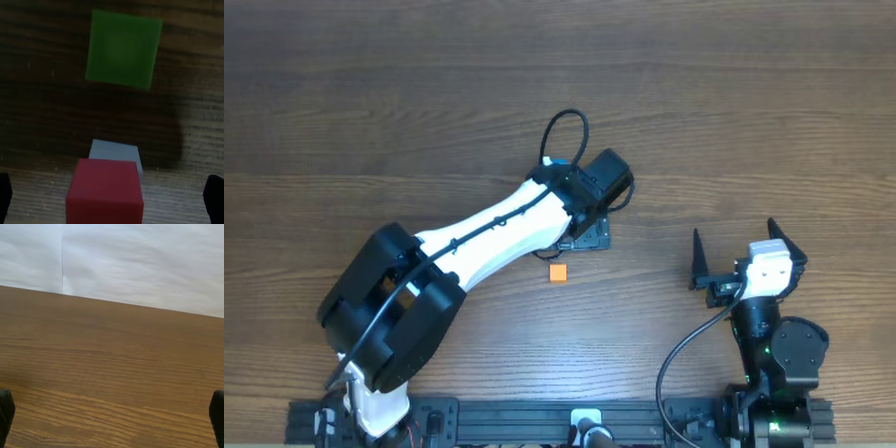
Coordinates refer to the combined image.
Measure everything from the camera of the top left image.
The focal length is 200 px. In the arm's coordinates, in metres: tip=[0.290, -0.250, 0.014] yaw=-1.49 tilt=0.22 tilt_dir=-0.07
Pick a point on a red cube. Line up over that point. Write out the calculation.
Red cube: at (104, 199)
Spot straight below the gripper: (106, 163)
Offset right in the picture ≈ 0.000 m
Offset up in the picture ≈ 0.015 m (as if seen from straight overhead; perspective puts the point's pixel below the landing spot)
Picture right, in the arm's axes = (cos(yaw), sin(yaw)) = (cos(-1.49), sin(-1.49)) = (0.081, -0.997)
Picture up, in the arm's axes = (-sin(yaw), cos(yaw)) = (0.997, 0.081)
Move = offset right * picture right + offset up * picture up = 0.000 * (0.081, -0.997) + 0.015 * (0.997, 0.081) = (0.015, 0.001) m
Goal = tip + move = (0.290, -0.250) + (0.015, 0.001) = (0.305, -0.249) m
Distance to move = sqrt(0.015^2 + 0.001^2) = 0.015 m
Lined up to begin with (within 0.02 m)? 0.015 < 0.02, so yes
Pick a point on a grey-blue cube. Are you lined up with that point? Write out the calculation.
Grey-blue cube: at (116, 152)
Spot straight below the gripper: (106, 163)
Offset right in the picture ≈ 0.005 m
Offset up in the picture ≈ 0.010 m
Picture right, in the arm's axes = (cos(yaw), sin(yaw)) = (cos(-1.49), sin(-1.49)) = (0.081, -0.997)
Picture up, in the arm's axes = (-sin(yaw), cos(yaw)) = (0.997, 0.081)
Move = offset right * picture right + offset up * picture up = 0.005 * (0.081, -0.997) + 0.010 * (0.997, 0.081) = (0.010, -0.004) m
Goal = tip + move = (0.290, -0.250) + (0.010, -0.004) = (0.300, -0.254) m
Distance to move = sqrt(0.010^2 + (-0.004)^2) = 0.011 m
Lined up (within 0.02 m)? 0.011 < 0.02, so yes
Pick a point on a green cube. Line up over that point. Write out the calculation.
Green cube: at (124, 48)
Spot straight below the gripper: (106, 163)
Offset right in the picture ≈ 0.007 m
Offset up in the picture ≈ 0.064 m
Picture right, in the arm's axes = (cos(yaw), sin(yaw)) = (cos(-1.49), sin(-1.49)) = (0.081, -0.997)
Picture up, in the arm's axes = (-sin(yaw), cos(yaw)) = (0.997, 0.081)
Move = offset right * picture right + offset up * picture up = 0.007 * (0.081, -0.997) + 0.064 * (0.997, 0.081) = (0.064, -0.002) m
Goal = tip + move = (0.290, -0.250) + (0.064, -0.002) = (0.354, -0.252) m
Distance to move = sqrt(0.064^2 + (-0.002)^2) = 0.064 m
Lined up to begin with (within 0.02 m)? 0.064 >= 0.02, so no
